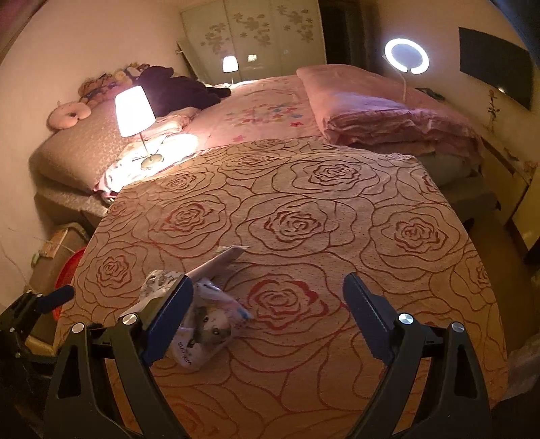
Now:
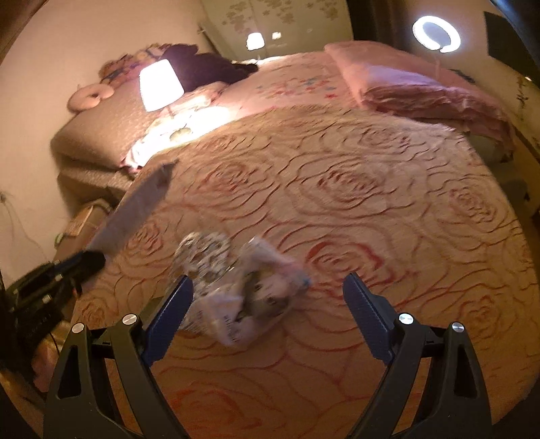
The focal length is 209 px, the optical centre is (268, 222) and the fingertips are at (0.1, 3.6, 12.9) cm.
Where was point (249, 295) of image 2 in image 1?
[198, 326]
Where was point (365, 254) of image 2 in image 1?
[301, 291]
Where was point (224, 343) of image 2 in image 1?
[181, 364]
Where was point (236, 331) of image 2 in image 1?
[189, 354]
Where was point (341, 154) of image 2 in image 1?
[290, 193]
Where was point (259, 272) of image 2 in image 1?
[206, 307]
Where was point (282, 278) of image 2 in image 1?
[224, 312]
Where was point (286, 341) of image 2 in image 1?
[232, 364]
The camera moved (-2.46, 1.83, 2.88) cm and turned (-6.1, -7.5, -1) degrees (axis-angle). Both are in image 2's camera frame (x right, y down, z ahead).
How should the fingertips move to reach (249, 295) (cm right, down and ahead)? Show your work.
In image 1: (198, 326)
Lens distortion: too large to triangulate
Depth by eye ≈ 13.3 cm
Right of the camera ≈ -1.2 cm
Down from the camera ≈ 4.9 cm
Offset = (right, down, depth) - fingertips = (-1.2, 4.9, 13.3) - (0.1, 3.6, 12.9) = (-1.3, 1.3, 0.4) cm
Is that point where the fingertips would close? maybe
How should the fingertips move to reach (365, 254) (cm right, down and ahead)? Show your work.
In image 1: (301, 291)
Lens distortion: too large to triangulate
Depth by eye ≈ 15.5 cm
Right of the camera ≈ 7.9 cm
Down from the camera ≈ 2.6 cm
Offset = (right, down, depth) - fingertips = (7.9, 2.6, 15.5) - (0.1, 3.6, 12.9) = (7.8, -1.0, 2.6) cm
Is that point where the fingertips would close? no
